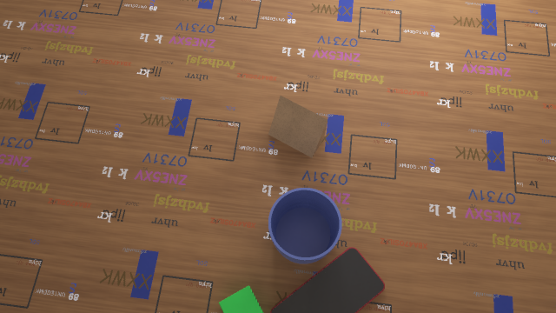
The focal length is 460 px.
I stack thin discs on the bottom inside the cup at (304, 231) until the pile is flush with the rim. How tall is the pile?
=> 0.072 m
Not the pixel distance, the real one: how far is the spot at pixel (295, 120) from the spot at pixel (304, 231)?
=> 0.169 m
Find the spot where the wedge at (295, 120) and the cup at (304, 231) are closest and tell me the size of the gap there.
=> 0.079 m
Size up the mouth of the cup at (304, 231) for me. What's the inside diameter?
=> 0.092 m
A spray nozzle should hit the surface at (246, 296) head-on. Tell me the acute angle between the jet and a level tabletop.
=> 90°
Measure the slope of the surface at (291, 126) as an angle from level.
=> 60°
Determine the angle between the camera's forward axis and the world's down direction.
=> 21°
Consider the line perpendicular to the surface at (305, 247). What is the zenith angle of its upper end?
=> 0°
